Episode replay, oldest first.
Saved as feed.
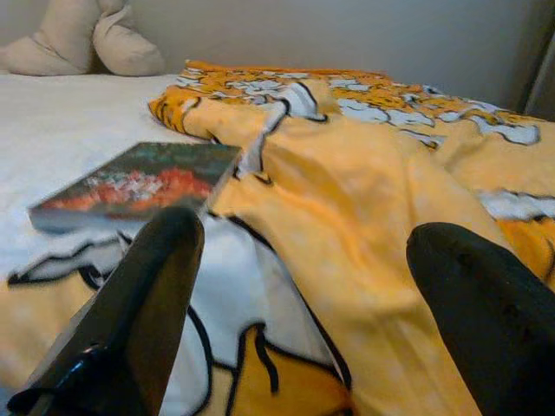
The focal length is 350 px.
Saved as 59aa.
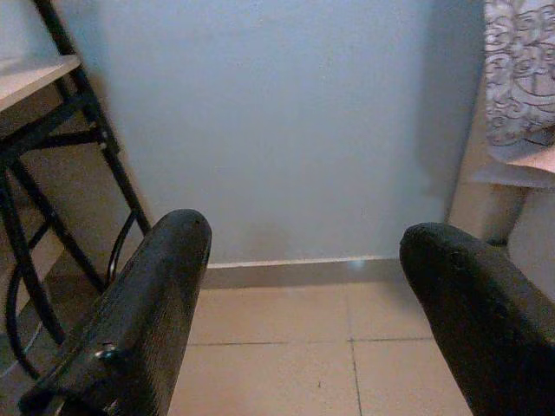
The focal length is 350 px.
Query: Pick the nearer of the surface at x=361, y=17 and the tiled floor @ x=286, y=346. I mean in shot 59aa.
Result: The surface at x=361, y=17.
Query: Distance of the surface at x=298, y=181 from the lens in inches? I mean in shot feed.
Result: Approx. 12.4 inches.
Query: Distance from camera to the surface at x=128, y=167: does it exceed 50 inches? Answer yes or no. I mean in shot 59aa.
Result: No.
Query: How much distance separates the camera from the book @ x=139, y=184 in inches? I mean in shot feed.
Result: Approx. 13.5 inches.
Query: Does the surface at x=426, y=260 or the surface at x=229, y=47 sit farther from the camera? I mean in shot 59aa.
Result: The surface at x=229, y=47.
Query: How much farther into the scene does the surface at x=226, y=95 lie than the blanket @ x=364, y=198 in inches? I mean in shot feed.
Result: Approx. 20.6 inches.
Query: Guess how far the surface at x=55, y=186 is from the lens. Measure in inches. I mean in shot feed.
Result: Approx. 14.2 inches.
